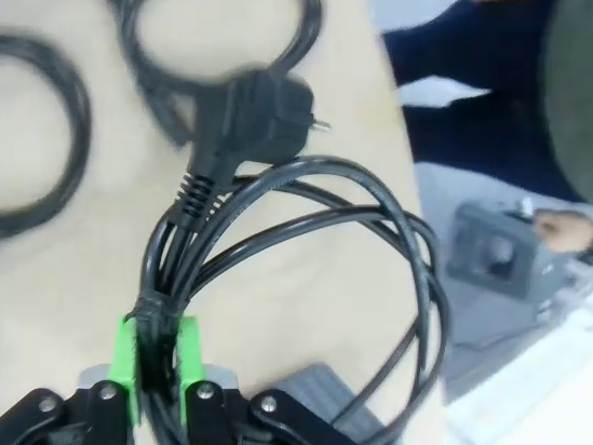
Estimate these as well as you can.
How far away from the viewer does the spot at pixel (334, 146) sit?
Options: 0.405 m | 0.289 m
0.289 m
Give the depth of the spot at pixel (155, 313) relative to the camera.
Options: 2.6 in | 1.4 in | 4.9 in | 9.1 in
4.9 in
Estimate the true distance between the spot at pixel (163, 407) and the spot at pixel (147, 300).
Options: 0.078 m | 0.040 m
0.040 m
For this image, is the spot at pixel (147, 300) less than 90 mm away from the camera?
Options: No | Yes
No
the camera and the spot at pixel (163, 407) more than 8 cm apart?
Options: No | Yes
Yes
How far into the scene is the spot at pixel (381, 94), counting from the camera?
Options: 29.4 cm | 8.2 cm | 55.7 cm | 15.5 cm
29.4 cm
